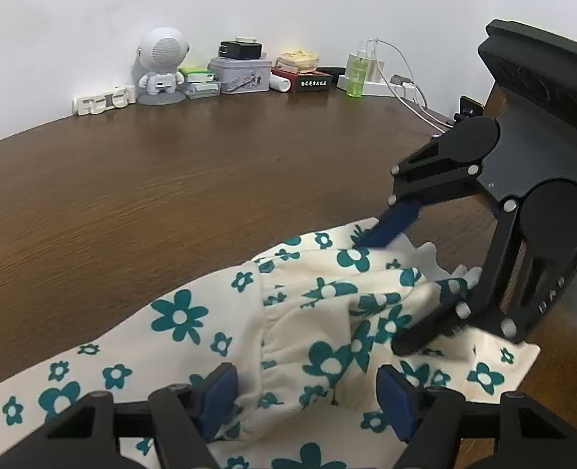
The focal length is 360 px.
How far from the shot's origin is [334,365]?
155mm

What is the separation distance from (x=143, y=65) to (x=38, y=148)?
0.227 m

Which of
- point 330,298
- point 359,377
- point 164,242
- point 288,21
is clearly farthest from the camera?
point 288,21

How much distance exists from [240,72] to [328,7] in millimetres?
312

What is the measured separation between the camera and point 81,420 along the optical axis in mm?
73

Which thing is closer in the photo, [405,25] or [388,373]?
[388,373]

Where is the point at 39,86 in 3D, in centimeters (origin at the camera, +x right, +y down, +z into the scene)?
(-40.5, -25.9, 45.2)

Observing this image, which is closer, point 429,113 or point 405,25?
point 429,113

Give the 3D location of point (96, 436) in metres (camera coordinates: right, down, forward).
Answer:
(-0.045, 0.043, 0.064)

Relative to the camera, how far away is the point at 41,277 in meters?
0.216

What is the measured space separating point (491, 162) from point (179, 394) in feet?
0.669

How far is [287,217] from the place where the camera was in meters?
0.308

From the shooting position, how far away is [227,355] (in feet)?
0.542

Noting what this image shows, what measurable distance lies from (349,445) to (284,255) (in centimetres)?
11.8

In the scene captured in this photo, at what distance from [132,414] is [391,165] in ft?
1.369

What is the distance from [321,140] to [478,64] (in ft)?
4.033

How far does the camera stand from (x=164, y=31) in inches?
19.72

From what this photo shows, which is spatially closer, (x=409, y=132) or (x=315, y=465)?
(x=315, y=465)

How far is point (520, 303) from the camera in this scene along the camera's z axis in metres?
0.141

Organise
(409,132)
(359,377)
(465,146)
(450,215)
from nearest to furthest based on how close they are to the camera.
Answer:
1. (359,377)
2. (465,146)
3. (450,215)
4. (409,132)

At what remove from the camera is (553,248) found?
138 mm

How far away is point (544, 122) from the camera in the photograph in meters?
0.159

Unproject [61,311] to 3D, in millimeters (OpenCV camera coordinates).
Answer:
(-146, 43, 195)
